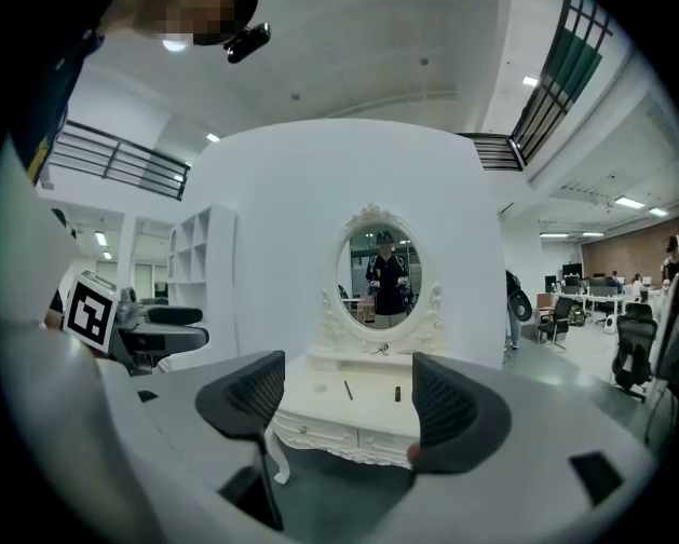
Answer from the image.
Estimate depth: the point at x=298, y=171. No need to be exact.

About 110 centimetres.

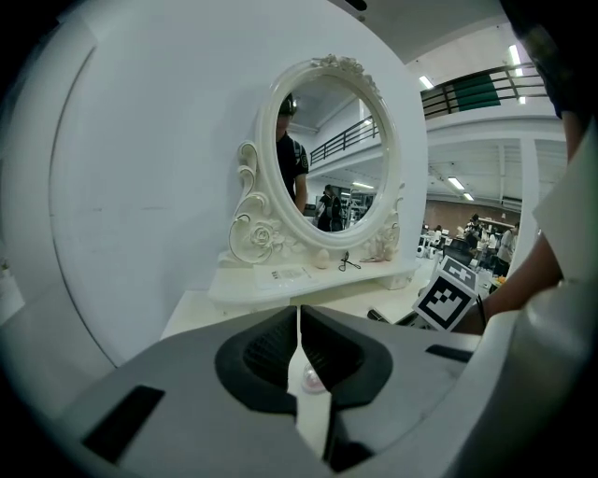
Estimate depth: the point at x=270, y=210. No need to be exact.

About 37 centimetres.

